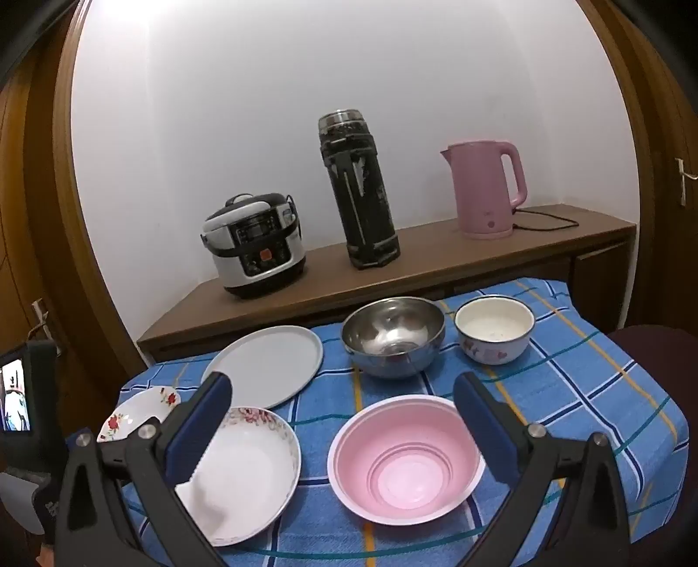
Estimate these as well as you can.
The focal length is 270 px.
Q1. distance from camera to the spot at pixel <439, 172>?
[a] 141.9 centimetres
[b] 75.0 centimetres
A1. b

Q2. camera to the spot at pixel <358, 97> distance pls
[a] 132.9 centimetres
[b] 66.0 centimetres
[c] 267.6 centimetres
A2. b

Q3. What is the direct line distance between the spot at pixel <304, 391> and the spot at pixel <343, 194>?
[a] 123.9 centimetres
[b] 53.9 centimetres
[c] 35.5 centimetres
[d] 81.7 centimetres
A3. c

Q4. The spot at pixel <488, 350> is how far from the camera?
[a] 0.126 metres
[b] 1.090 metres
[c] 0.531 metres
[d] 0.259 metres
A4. d

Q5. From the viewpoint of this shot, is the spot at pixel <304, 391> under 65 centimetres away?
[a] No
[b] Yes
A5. b

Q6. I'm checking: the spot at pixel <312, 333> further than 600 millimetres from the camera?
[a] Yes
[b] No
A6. b

